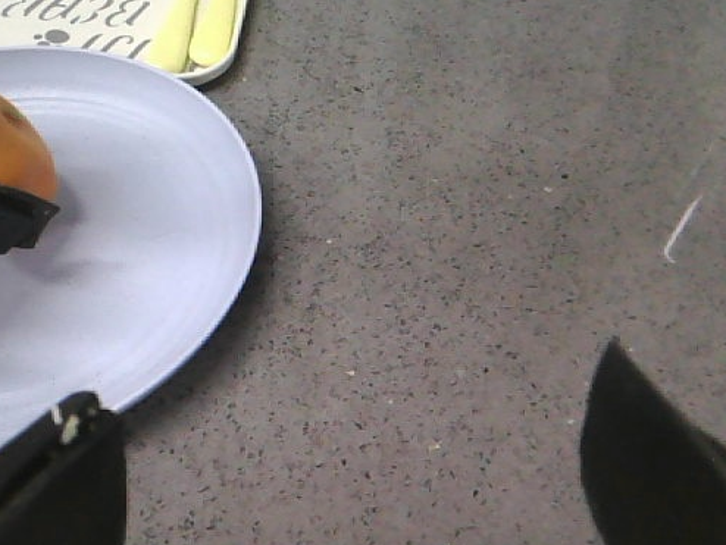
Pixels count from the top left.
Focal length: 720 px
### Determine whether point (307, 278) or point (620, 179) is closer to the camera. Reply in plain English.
Between point (307, 278) and point (620, 179), the one closer to the camera is point (307, 278).

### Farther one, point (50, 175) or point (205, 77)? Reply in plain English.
Between point (50, 175) and point (205, 77), the one lying at greater depth is point (205, 77).

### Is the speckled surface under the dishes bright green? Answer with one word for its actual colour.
Brown

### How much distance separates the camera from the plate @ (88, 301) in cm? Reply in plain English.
In this image, the depth of the plate @ (88, 301) is roughly 31.5 cm.

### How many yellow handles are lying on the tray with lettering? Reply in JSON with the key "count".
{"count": 2}

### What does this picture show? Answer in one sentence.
A speckled tabletop is seen from above, with a pale round plate holding a rounded orange object at the left, part of a tray with lettering and yellow handles behind it, and dark gripper parts at the edges.

